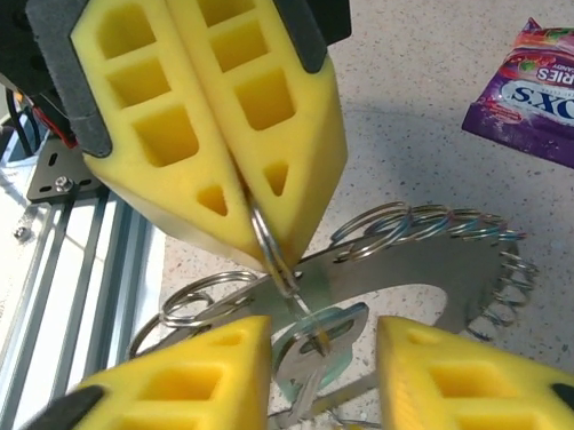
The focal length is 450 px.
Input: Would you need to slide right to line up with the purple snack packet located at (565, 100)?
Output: Yes
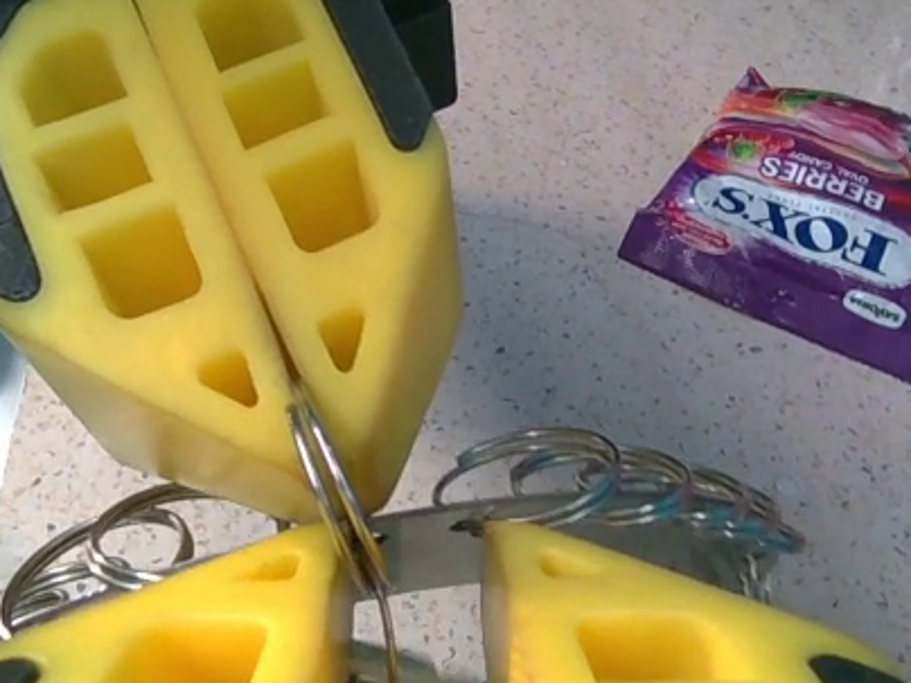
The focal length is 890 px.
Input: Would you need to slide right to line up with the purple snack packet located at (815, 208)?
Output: Yes
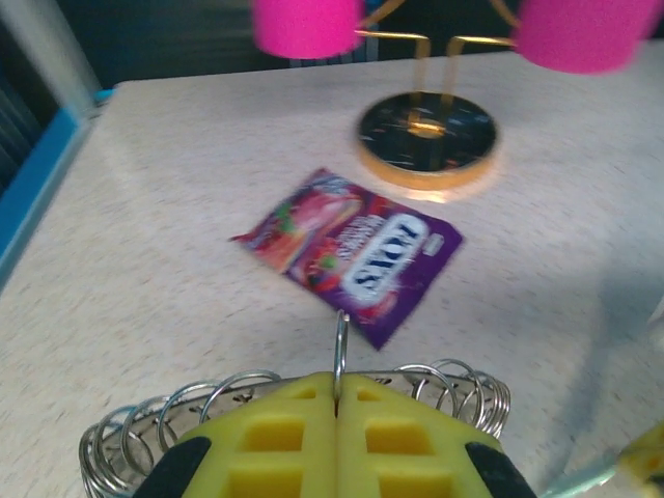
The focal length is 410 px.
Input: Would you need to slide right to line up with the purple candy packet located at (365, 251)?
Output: Yes
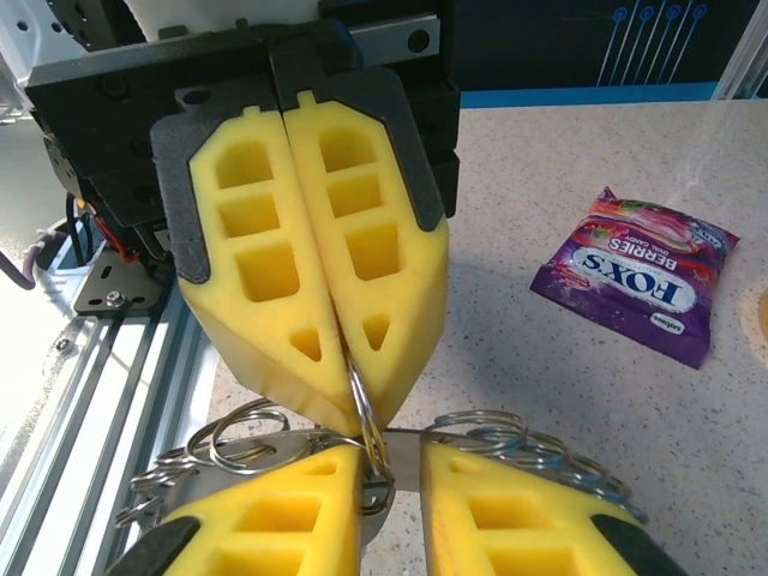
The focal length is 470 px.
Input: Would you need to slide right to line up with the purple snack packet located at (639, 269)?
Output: Yes
